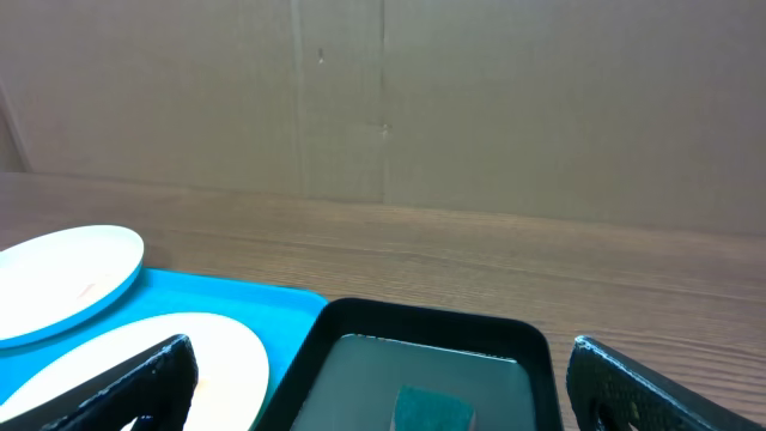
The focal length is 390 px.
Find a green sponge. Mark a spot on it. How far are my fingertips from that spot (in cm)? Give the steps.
Where the fingertips would meet: at (378, 356), depth ≈ 9.5 cm
Green sponge: at (426, 411), depth ≈ 26.0 cm
Forward = object depth − fingertip depth = 26.0 − 9.5 = 16.5 cm
Right of the fingertips ≈ 3.2 cm
Down from the fingertips ≈ 9.8 cm
Total distance = √(forward² + right² + down²) = √(16.5² + 3.2² + 9.8²) = 19.5 cm
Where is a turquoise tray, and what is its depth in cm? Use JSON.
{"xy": [278, 310], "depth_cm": 40.2}
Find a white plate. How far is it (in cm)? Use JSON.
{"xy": [70, 269], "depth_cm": 45.2}
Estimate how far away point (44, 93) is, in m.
0.753
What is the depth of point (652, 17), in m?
0.470
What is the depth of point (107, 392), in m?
0.066
